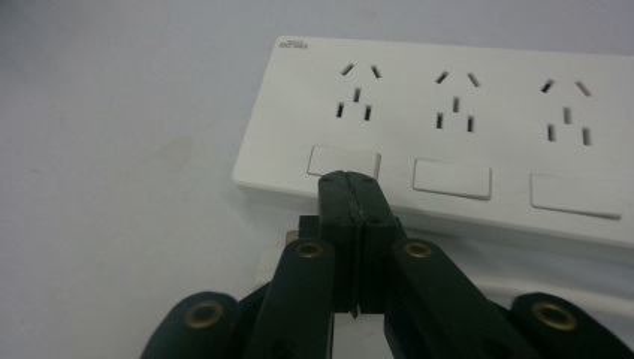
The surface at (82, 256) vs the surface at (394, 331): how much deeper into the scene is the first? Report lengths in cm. Roughly 9.3cm
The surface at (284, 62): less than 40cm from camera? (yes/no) Yes
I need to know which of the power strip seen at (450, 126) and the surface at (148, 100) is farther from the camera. The surface at (148, 100)
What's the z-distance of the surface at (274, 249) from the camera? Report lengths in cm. Roughly 15.4cm
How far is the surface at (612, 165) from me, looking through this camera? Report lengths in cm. Roughly 12.5cm
